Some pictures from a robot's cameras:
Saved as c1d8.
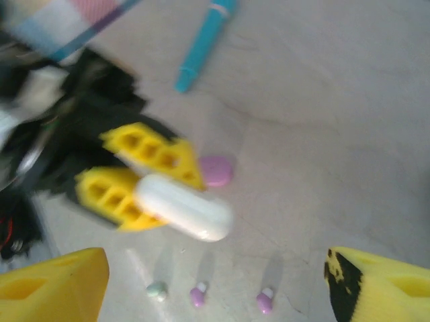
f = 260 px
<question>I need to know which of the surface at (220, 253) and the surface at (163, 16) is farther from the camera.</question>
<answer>The surface at (163, 16).</answer>
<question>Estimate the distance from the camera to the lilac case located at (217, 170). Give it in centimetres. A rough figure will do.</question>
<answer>About 37 cm.</answer>
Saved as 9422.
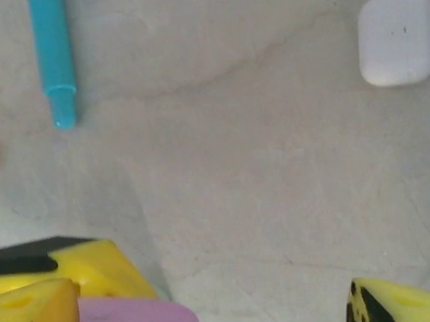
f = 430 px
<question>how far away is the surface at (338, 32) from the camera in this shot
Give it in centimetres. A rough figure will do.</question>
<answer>About 30 cm.</answer>
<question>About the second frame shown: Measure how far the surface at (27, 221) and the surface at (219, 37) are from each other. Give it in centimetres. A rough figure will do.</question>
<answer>About 27 cm.</answer>
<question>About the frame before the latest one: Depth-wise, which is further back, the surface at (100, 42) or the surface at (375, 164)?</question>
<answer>The surface at (100, 42).</answer>
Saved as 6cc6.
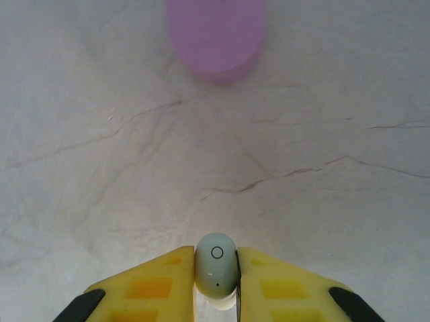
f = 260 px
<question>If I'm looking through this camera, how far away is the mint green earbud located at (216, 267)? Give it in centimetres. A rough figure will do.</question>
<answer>About 8 cm.</answer>
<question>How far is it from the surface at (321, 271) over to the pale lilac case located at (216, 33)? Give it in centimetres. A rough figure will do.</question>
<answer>About 12 cm.</answer>
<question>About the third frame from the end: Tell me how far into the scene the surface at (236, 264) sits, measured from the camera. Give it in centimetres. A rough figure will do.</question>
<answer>About 34 cm.</answer>
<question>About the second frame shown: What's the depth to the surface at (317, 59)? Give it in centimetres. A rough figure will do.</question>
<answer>About 31 cm.</answer>
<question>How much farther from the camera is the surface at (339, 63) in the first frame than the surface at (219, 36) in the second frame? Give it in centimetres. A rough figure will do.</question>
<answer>6 cm.</answer>
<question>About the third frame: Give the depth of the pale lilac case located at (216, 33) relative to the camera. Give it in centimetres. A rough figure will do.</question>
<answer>About 11 cm.</answer>
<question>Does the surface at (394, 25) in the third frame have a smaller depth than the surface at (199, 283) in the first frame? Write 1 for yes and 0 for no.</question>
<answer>1</answer>
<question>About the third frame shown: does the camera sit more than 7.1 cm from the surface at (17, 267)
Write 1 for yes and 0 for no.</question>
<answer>1</answer>
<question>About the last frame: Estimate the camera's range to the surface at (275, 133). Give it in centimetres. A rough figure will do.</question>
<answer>About 13 cm.</answer>
